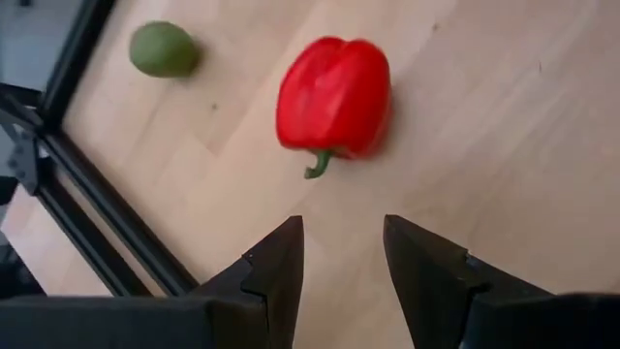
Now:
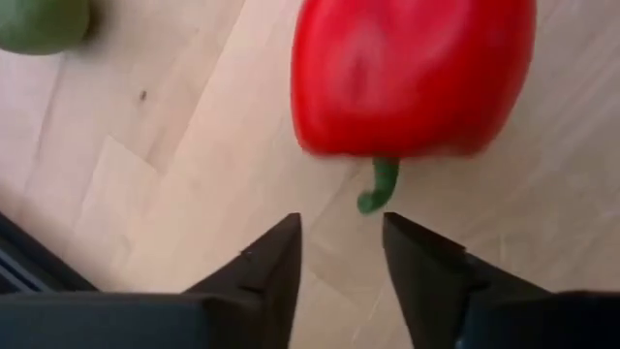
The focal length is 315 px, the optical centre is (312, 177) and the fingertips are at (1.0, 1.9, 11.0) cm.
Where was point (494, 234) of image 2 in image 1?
[421, 206]
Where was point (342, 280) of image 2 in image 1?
[323, 236]
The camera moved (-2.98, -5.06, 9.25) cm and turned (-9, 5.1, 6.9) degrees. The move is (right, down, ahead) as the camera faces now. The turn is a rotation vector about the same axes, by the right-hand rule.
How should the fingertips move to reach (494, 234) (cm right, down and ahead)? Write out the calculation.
In image 1: (421, 206)
Lens distortion: small
With the camera's turn undone = (421, 206) rotated by (9, -5.1, -6.9) degrees = (390, 145)
Disparity in x = 390 - 494 = -104 px
Pixels from centre = 390 - 312 = 78 px
Depth = (focal length · move right - pixels from centre · move ahead) / disparity = (315 · (-2.98) - 78 · 9.25) / (-104) = (-938.7 - 721.5) / (-104) = -1660.2 / (-104) = 16.0 cm
Right of the camera = (x - centre x) · depth / focal length = (494 - 312) · 16.0 / 315 = 9.2 cm
Down from the camera = (y - centre y) · depth / focal length = (234 - 177) · 16.0 / 315 = 2.9 cm
Offset = (right, down, depth) - fingertips = (9.2, 2.9, 16.0) - (1.0, 1.9, 11.0) = (8.2, 1.0, 5.0) cm
Between the fingers? no
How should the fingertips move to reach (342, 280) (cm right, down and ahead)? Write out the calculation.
In image 1: (323, 236)
Lens distortion: small
With the camera's turn undone = (323, 236) rotated by (9, -5.1, -6.9) degrees = (299, 186)
Disparity in y = 186 - 280 = -94 px
Pixels from centre = 186 - 177 = 9 px
Depth = (focal length · move down - pixels from centre · move ahead) / disparity = (315 · (-5.06) - 9 · 9.25) / (-94) = (-1593.9 - 83.25) / (-94) = -1677.15 / (-94) = 17.8 cm
Right of the camera = (x - centre x) · depth / focal length = (342 - 312) · 17.8 / 315 = 1.7 cm
Down from the camera = (y - centre y) · depth / focal length = (280 - 177) · 17.8 / 315 = 5.8 cm
Offset = (right, down, depth) - fingertips = (1.7, 5.8, 17.8) - (1.0, 1.9, 11.0) = (0.7, 3.9, 6.8) cm
Between the fingers? no
